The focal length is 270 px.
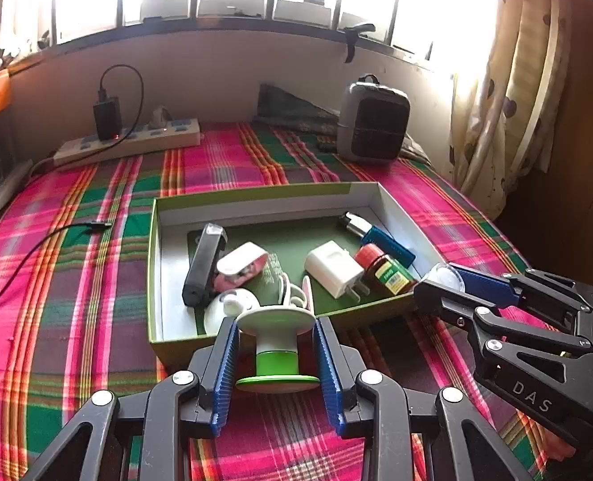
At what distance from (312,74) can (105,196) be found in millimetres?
442

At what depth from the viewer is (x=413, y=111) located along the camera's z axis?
1.995 feet

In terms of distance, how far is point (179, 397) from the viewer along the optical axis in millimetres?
63

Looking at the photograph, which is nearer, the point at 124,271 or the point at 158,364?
the point at 158,364

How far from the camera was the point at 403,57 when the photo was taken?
506 mm

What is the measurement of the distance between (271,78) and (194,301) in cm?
45.8

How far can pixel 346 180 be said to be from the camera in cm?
37.6

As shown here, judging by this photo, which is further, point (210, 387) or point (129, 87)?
point (129, 87)

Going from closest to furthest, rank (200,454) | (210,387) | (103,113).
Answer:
(210,387) → (200,454) → (103,113)

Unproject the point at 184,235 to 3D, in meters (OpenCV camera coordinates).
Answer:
(-0.105, -0.006, 0.243)

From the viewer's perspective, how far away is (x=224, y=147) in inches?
16.08

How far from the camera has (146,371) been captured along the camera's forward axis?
0.14m

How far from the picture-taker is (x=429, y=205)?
1.230ft

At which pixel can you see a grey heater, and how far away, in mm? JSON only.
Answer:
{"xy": [372, 123], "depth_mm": 383}

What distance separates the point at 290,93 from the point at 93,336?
523mm

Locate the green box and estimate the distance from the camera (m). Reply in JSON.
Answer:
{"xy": [168, 344], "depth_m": 0.132}

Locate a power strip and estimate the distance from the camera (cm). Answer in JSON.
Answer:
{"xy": [127, 141], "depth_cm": 34.6}

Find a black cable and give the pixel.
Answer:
[21, 263]

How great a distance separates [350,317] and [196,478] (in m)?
0.14

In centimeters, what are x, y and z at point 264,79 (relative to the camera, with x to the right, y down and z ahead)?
(-5.5, -31.3, 46.3)

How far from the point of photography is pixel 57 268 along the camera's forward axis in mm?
185
